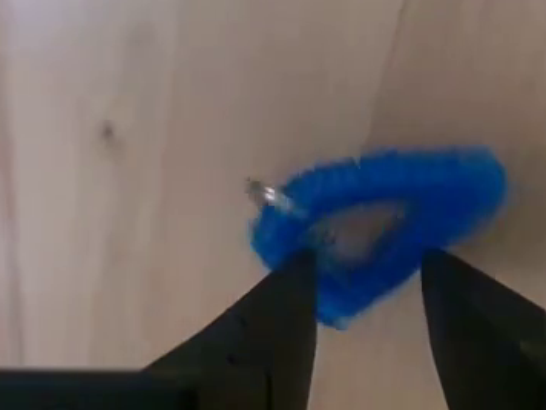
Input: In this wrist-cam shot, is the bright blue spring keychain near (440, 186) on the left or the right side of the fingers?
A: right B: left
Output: A
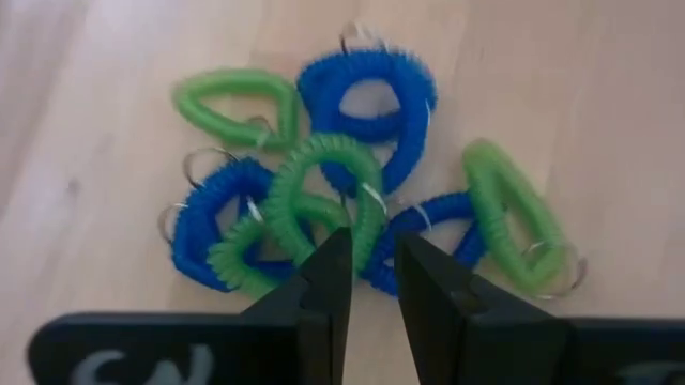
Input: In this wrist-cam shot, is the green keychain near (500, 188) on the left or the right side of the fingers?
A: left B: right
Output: B
